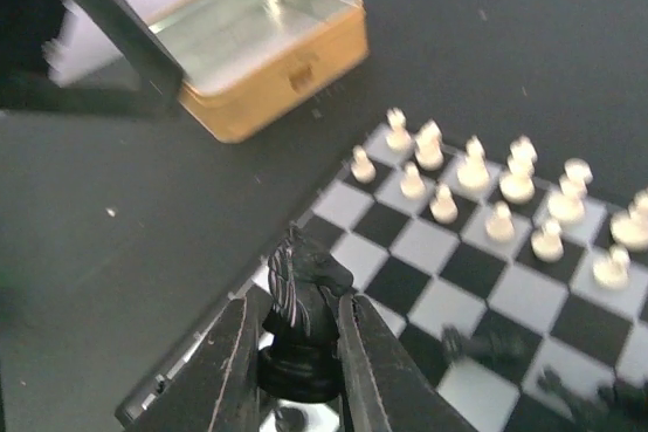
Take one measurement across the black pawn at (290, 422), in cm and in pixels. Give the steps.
True size ~ 1.6 cm
Opposite edges: (275, 422), (307, 422)
Apparent size = 307 - 275 = 32 px
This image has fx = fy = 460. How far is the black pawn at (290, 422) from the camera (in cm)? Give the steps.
Depth = focal length * true size / apparent size = 460 * 1.6 / 32 = 23.0 cm
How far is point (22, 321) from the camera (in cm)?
33.9
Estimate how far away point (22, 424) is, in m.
0.286
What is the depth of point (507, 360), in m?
0.232
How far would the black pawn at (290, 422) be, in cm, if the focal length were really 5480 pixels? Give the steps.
Depth = focal length * true size / apparent size = 5480 * 1.6 / 32 = 274.0 cm
